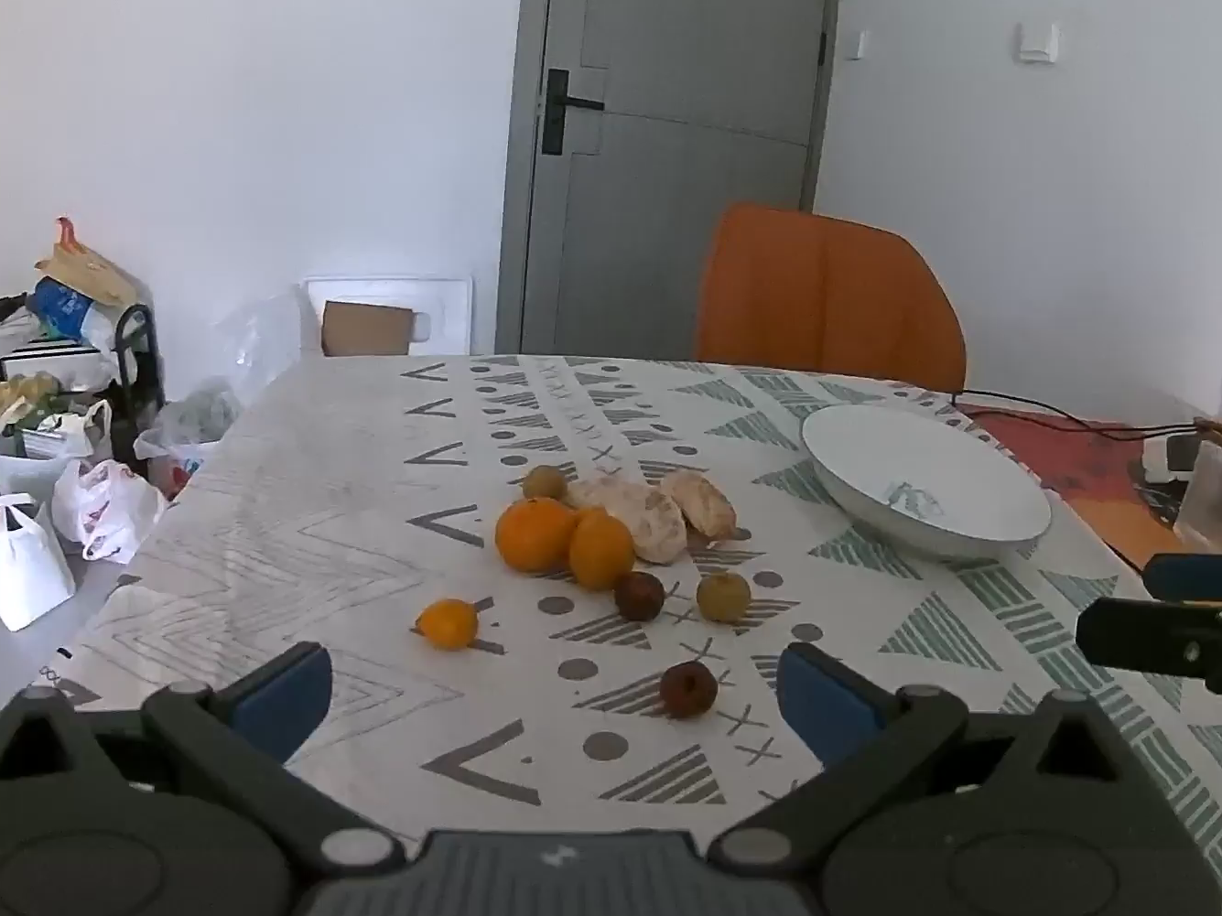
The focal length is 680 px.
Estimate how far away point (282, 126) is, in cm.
148.4
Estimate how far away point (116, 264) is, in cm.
155.8
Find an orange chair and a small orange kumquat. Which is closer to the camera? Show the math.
Orange chair: pixel (827, 293), depth ≈ 95.1 cm
Small orange kumquat: pixel (448, 624), depth ≈ 30.3 cm
Compare the depths: 30.3 < 95.1
Answer: small orange kumquat
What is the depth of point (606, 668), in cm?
30.7
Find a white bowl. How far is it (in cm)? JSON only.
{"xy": [927, 480], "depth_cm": 49.0}
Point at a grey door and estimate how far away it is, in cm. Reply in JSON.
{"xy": [675, 105], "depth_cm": 159.6}
